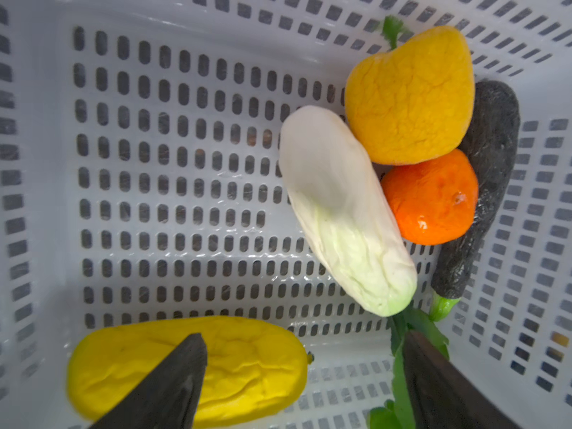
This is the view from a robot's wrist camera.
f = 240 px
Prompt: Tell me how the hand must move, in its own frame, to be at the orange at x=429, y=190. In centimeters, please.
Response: Right by 7.4 cm / up by 3.7 cm / forward by 6.3 cm

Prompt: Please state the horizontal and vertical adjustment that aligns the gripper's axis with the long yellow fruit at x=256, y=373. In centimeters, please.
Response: Left by 2.1 cm / down by 3.7 cm

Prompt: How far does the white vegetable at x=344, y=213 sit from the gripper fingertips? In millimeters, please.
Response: 60 mm

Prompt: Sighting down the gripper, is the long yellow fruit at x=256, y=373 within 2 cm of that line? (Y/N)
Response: N

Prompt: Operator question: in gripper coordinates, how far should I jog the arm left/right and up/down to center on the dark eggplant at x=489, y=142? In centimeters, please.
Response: Right by 12.0 cm / up by 5.6 cm

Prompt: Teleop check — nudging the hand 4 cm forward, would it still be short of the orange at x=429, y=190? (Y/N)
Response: Y

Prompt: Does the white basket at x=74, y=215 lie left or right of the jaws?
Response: Left

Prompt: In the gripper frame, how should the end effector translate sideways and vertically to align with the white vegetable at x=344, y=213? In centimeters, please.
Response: Right by 2.3 cm / up by 3.3 cm

